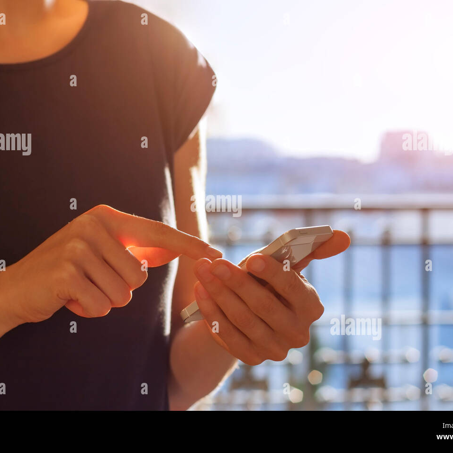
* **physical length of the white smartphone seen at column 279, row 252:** 11.8 centimeters
